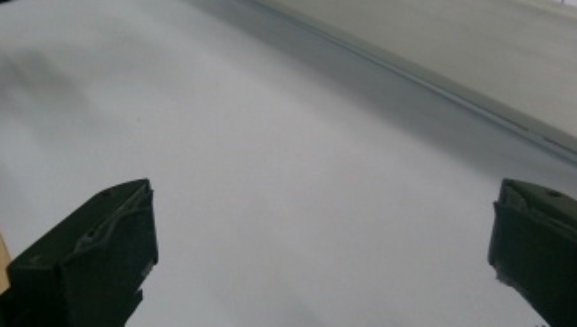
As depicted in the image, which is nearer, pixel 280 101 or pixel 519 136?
pixel 519 136

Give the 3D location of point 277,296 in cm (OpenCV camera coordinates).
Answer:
(-0.5, 6.3, 18.0)

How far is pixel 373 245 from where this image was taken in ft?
0.64

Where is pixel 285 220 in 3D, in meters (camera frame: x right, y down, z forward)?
(-0.001, 0.031, 0.208)

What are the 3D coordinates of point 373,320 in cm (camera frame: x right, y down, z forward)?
(3.8, 7.1, 16.9)

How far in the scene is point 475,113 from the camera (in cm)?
25.3

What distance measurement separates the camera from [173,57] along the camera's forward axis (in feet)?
1.06

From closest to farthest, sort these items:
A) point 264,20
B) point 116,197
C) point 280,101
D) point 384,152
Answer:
point 116,197 → point 384,152 → point 280,101 → point 264,20

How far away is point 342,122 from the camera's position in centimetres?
25.8

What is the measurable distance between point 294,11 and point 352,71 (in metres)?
0.09

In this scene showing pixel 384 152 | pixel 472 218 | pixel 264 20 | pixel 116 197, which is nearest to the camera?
pixel 116 197

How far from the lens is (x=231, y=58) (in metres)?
0.32

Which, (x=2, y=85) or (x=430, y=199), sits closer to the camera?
(x=430, y=199)

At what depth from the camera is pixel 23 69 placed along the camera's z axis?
12.77 inches

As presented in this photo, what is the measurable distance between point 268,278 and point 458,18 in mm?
260

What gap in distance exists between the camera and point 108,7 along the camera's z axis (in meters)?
0.39

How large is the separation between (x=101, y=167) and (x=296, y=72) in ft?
0.51

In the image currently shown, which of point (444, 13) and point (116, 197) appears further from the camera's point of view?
point (444, 13)

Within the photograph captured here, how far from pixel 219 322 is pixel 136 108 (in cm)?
17.6

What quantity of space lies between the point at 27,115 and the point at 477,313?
0.32 metres

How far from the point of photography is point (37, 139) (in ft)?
0.86

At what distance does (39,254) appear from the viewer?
0.06 metres

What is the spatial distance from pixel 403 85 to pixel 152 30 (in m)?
0.23
